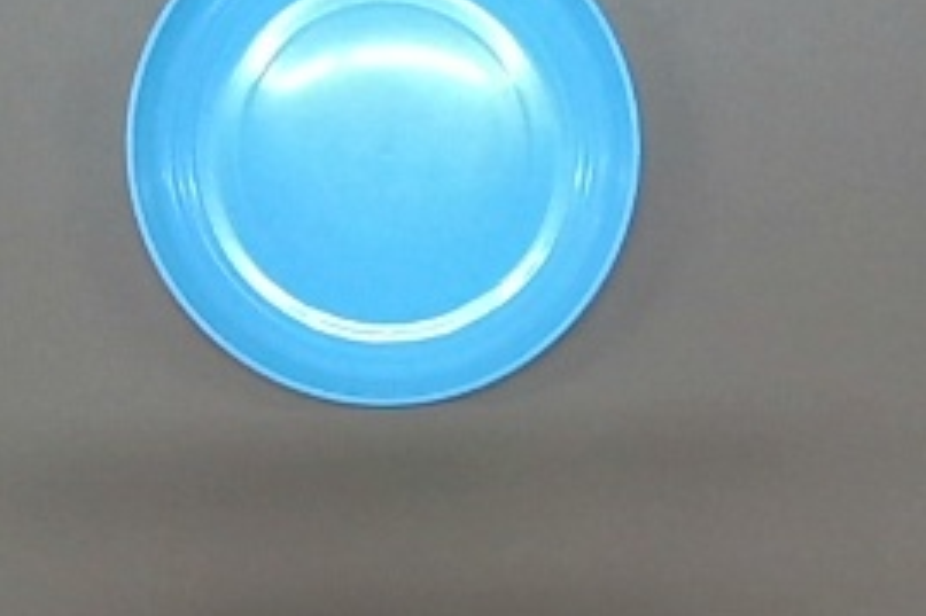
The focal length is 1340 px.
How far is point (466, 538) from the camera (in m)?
0.56
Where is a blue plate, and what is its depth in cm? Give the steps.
Position in the image: (383, 125)
Edges: (129, 146), (638, 146)
Apparent size = 638 − 129 = 509 px
Actual size ≈ 19.6 cm
Distance from the camera = focal length × actual size / apparent size = 1340 × 19.6 / 509 = 51.6 cm
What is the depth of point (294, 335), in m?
0.54
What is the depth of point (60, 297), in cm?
54.2
